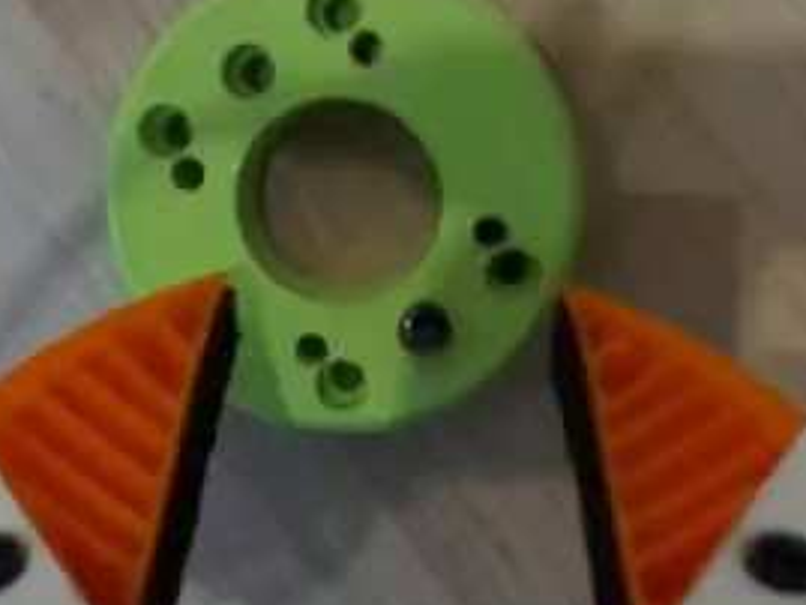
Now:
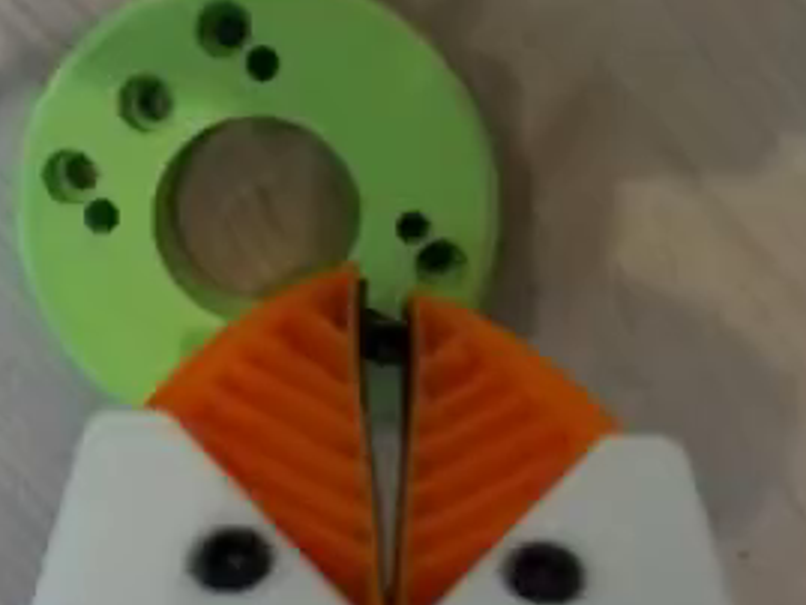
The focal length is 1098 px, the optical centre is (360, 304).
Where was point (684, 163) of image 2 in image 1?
[676, 92]
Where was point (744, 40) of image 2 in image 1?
out of view
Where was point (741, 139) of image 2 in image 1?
[737, 68]
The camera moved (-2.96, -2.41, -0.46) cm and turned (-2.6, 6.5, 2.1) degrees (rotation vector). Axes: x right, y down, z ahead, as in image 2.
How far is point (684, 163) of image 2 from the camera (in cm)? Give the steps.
Same point in image 1: (676, 92)
Lens distortion: small
With the camera's turn undone = (676, 92) rotated by (2.6, -6.5, -2.1) degrees = (539, 37)
Disparity in x = 539 − 684 = -145 px
Pixels from centre = 539 − 360 = 179 px
Depth = (focal length × move right − pixels from centre × move ahead) ÷ disparity = (1098 × (-2.96) − 179 × (-0.46)) ÷ (-145) = (-3250.08 − (-82.34)) ÷ (-145) = -3167.74 ÷ (-145) = 21.8 cm
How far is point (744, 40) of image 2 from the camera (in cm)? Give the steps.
Same point in image 1: out of view, so can't triangulate
Estimated depth ≈ 21.4 cm
